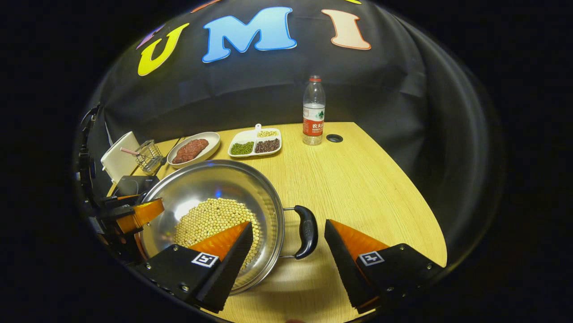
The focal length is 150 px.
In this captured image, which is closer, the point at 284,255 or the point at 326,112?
the point at 284,255

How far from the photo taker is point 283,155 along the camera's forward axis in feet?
1.257

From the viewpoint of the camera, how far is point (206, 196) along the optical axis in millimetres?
253

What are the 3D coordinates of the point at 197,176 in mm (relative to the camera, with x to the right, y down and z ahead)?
(-184, 26, 252)

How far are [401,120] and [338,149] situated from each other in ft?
1.380

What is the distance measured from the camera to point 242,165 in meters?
0.237

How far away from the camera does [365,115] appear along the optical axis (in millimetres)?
507

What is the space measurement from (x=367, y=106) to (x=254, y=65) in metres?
0.464

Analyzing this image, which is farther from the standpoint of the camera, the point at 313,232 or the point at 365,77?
the point at 365,77

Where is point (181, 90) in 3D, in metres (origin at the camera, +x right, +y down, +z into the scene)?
(-0.427, -0.338, 0.386)

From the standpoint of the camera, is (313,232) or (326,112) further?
(326,112)

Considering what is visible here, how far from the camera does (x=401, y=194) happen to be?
0.233 meters

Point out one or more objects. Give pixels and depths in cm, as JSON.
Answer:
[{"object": "wooden table", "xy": [358, 179], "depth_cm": 28.6}]

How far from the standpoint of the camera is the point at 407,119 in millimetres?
460

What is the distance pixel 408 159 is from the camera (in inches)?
21.06

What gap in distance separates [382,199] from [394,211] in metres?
0.038

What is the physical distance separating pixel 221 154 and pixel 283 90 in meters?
0.325

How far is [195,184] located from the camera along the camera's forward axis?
25.2 cm
